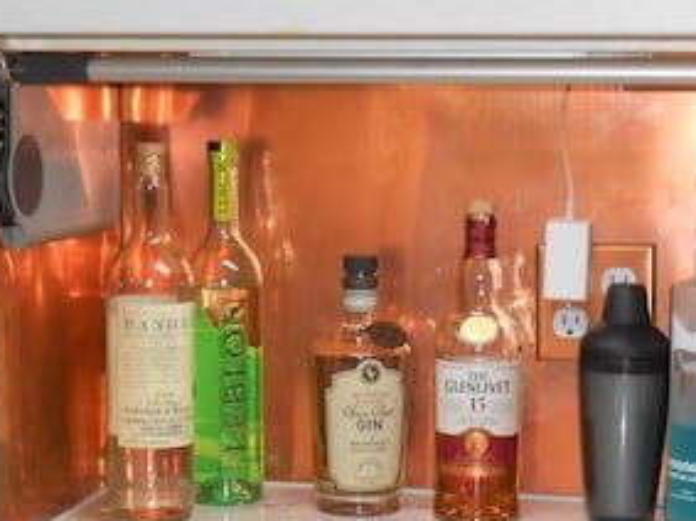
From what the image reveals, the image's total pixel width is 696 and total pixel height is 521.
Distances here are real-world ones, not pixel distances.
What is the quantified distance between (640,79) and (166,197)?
0.49 meters

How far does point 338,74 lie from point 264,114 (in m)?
0.31

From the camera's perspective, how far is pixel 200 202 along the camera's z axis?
1891mm

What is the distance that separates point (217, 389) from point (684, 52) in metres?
0.58

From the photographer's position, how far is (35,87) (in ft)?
5.37

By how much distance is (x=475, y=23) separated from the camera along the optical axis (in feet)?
4.38

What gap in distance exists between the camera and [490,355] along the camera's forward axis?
5.64 ft

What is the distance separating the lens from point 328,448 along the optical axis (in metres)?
1.77

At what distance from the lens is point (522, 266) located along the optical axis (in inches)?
72.2

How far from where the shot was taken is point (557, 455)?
185cm

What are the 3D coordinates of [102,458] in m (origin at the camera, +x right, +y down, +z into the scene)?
(-0.26, 0.21, 1.87)

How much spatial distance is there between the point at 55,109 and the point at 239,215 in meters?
0.26

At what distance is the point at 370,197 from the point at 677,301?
37cm

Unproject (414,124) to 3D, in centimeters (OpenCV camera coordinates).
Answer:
(7, -14, 184)

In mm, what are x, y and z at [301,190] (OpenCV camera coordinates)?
(-49, -74, 1864)

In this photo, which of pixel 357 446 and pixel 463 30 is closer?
pixel 463 30

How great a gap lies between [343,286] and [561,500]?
323 mm

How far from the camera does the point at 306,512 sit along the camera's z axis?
70.0 inches

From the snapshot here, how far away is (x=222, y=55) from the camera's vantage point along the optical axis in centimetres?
158

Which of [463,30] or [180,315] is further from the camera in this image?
[180,315]

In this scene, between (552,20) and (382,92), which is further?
(382,92)
